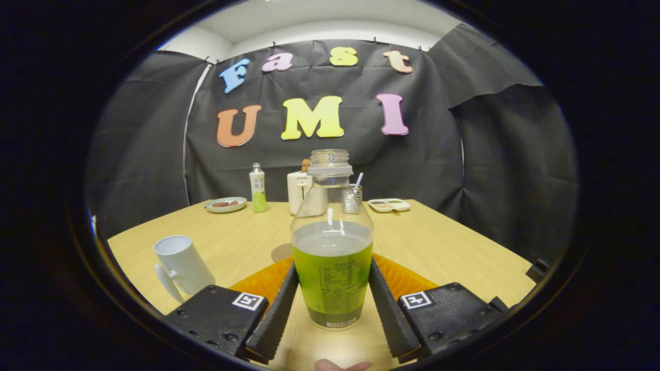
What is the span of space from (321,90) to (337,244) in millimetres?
969

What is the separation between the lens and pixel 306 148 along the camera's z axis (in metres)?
0.827

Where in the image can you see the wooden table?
(454, 242)

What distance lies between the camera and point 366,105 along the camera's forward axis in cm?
78.8

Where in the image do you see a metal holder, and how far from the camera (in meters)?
(351, 200), 0.117 meters

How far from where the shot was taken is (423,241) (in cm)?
34.0

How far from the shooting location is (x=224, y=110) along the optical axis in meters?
0.791

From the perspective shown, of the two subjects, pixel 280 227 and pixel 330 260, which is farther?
pixel 280 227

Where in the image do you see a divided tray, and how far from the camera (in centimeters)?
[390,205], 64.4 centimeters

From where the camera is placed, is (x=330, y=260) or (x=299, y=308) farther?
(x=299, y=308)

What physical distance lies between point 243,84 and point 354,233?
4.117 feet

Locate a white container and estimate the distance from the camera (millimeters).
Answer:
[299, 191], 549 millimeters

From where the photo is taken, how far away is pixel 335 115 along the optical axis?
2.628 ft

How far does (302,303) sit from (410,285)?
163mm

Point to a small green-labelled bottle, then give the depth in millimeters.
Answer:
(258, 188), 590 millimeters

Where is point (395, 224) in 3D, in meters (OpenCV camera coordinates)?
(0.187, 0.128, 0.478)

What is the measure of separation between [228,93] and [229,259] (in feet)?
3.911

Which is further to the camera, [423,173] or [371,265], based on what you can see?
[423,173]

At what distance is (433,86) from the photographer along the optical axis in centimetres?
71.0

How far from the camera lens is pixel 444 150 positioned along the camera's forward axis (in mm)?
767

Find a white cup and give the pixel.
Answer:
(181, 265)

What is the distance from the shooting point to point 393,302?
67 mm

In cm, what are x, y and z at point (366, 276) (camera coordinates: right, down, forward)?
(2.5, 8.1, 11.4)
